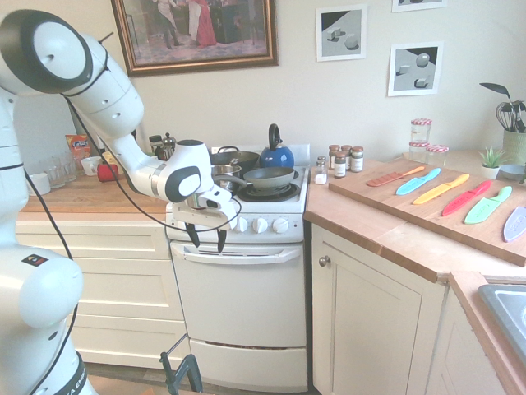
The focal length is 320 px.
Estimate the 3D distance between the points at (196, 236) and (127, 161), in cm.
33.0
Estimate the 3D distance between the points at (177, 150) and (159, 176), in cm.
8.2
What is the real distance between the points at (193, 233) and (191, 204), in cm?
13.9
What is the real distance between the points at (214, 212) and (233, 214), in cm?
5.2
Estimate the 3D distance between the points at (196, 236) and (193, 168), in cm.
28.4
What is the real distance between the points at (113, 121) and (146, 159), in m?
0.22
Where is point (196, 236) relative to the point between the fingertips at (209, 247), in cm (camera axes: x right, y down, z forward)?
-3.8, -3.3, 0.0
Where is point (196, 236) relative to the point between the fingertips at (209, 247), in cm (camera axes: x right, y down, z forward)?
-3.9, -3.3, -0.4
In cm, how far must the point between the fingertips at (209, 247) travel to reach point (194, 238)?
5.3
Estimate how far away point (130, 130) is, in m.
0.62
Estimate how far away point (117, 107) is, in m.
0.57
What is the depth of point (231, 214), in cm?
87.7
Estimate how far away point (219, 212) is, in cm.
87.9
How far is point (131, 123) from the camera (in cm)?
60.1
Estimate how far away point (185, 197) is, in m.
0.77
